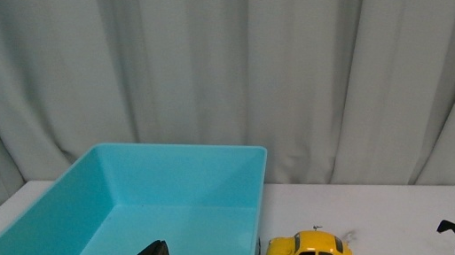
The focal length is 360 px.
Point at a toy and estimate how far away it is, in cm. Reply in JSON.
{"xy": [312, 251], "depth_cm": 41.1}
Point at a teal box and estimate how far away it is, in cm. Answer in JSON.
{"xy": [127, 197], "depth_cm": 52.9}
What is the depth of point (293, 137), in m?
0.528
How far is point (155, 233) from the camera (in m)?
0.483
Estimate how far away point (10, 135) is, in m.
0.531
